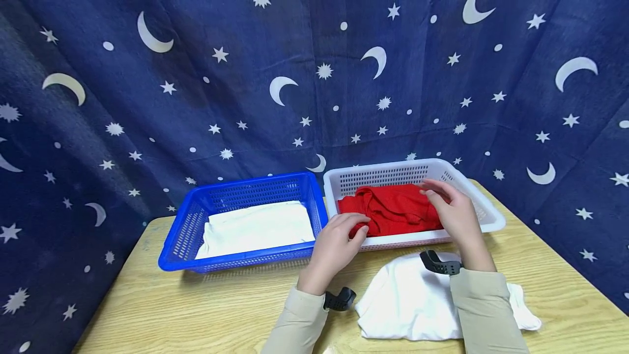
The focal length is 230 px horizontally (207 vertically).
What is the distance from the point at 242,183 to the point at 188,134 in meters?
0.19

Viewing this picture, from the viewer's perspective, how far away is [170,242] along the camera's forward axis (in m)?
0.49

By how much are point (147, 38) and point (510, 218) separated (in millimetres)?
917

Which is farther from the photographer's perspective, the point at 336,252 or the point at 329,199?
the point at 329,199

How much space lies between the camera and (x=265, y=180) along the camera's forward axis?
64.8cm

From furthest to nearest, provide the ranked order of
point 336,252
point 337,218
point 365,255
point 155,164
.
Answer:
point 155,164, point 365,255, point 337,218, point 336,252

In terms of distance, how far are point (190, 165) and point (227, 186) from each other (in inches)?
4.44

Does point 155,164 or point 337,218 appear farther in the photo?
point 155,164

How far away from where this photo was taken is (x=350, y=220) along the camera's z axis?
0.42 metres

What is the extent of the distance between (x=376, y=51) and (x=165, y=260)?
2.078ft

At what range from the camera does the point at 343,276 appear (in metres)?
0.48

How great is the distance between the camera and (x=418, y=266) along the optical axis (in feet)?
1.55

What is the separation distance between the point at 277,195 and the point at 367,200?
26.0 centimetres

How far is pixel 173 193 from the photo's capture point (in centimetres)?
65.6

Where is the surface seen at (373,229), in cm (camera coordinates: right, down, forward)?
(13.9, 13.3, 52.5)

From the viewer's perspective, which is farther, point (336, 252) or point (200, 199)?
point (200, 199)

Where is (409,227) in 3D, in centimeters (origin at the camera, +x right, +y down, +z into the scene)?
(22.7, 13.2, 53.6)

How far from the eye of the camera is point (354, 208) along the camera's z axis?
544 mm

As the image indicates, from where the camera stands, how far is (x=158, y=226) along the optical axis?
68.0cm

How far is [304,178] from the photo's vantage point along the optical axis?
2.136ft

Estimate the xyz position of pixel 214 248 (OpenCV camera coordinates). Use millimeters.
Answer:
(-234, 189, 549)

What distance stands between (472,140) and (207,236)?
29.85 inches

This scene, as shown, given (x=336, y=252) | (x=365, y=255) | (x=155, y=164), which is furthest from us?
(x=155, y=164)
